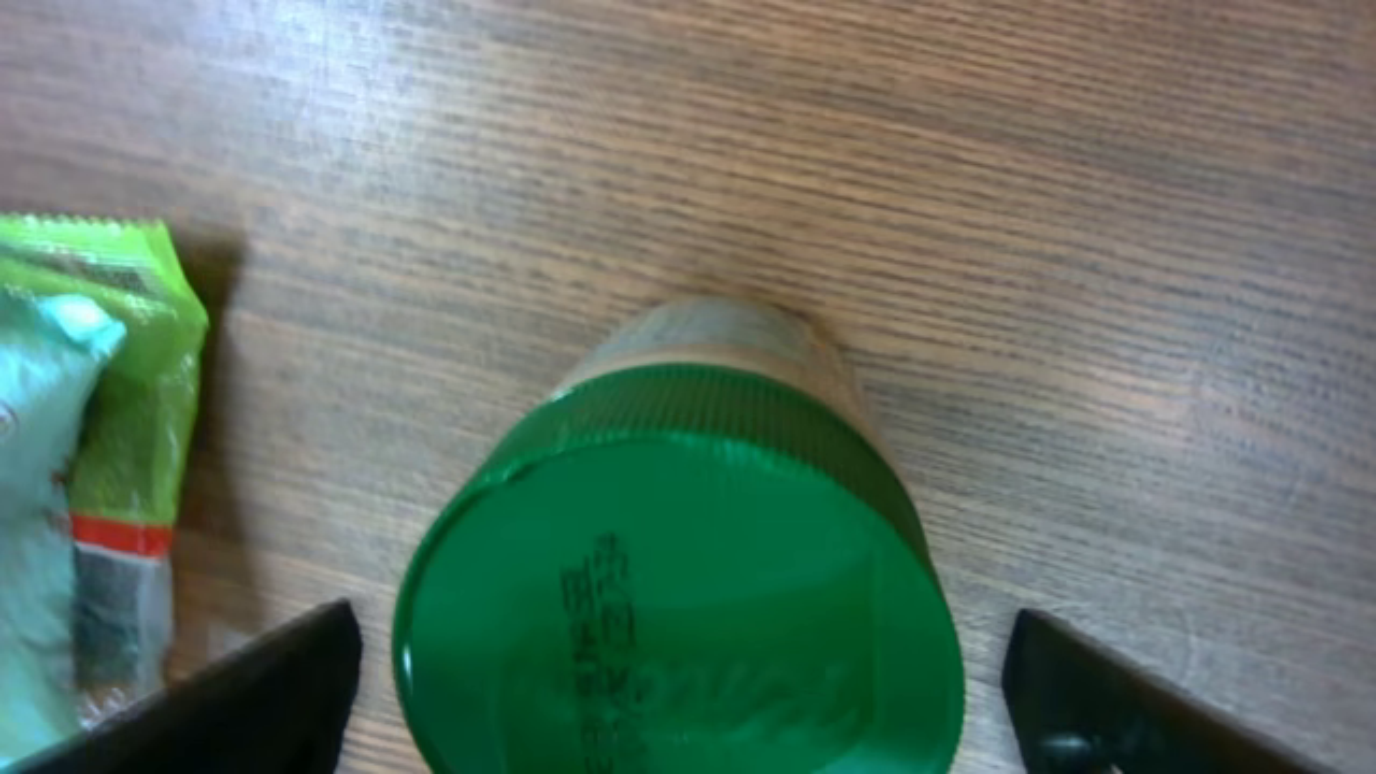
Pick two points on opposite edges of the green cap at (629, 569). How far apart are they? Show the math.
Physical span ≈ 5.5 cm
Edge pixels: (409, 569), (932, 569)
Span in the image = 932 − 409 = 523 px
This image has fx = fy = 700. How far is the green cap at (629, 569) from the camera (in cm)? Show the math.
Depth = focal length × physical span / span in the image = 700 × 5.5 / 523 = 7.4 cm
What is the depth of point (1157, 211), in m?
0.134
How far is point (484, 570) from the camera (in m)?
0.074
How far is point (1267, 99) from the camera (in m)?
0.127
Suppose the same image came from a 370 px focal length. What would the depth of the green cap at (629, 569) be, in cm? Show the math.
Depth = focal length × physical span / span in the image = 370 × 5.5 / 523 = 3.9 cm
